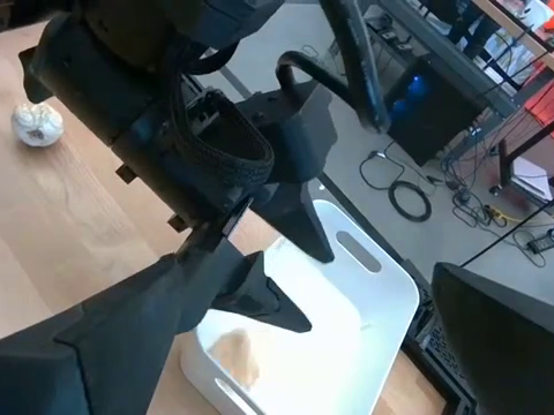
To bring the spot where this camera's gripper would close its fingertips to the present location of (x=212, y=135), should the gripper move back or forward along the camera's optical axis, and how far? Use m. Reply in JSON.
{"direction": "forward", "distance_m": 0.083}

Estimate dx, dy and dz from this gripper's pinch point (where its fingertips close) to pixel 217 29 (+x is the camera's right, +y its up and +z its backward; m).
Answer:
(-0.035, 0.092, -0.044)

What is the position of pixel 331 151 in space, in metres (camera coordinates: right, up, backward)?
(0.294, 0.301, -2.019)

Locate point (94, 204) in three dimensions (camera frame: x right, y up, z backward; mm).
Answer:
(-170, 3, -347)

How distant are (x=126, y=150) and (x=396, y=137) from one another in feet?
7.771

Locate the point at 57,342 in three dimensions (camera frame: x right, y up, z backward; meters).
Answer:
(-0.035, -0.021, -0.058)

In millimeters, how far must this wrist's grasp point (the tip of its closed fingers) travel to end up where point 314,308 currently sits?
291

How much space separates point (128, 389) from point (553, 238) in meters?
3.034

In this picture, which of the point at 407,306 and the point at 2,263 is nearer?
the point at 2,263

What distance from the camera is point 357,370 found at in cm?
33.1

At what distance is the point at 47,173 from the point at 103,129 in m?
0.193

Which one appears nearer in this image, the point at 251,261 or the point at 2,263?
the point at 251,261

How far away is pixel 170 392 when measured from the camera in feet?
0.944

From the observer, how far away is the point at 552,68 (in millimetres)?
1920

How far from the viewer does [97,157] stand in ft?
1.238

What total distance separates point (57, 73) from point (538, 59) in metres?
2.430

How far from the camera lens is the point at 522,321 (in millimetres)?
74

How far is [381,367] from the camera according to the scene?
0.301 metres

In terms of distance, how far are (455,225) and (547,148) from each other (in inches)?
64.03

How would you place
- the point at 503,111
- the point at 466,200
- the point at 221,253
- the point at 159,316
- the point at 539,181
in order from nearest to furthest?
the point at 159,316
the point at 221,253
the point at 503,111
the point at 466,200
the point at 539,181

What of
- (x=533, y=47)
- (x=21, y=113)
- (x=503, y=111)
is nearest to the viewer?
(x=21, y=113)

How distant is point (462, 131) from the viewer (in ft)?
7.044

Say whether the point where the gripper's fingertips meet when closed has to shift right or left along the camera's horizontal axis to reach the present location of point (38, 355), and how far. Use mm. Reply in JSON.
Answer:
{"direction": "left", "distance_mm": 44}

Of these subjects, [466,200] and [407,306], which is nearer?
[407,306]

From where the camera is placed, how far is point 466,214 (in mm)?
2255

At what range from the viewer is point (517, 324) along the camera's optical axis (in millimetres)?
75

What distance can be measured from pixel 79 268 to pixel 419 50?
9.104ft
